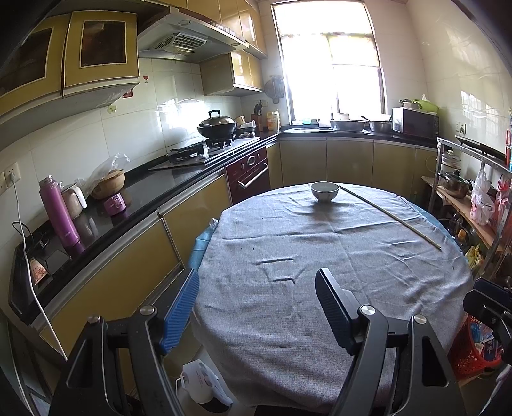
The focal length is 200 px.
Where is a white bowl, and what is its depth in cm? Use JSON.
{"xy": [324, 191], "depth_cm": 75.7}
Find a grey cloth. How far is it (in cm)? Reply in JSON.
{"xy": [320, 256], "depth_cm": 48.8}
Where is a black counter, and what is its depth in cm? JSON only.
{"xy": [134, 198], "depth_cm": 59.5}
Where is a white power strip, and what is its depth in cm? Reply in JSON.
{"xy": [201, 380], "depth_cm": 52.2}
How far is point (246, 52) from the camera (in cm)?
141.4
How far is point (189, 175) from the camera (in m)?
0.73
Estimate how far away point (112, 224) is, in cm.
43.9
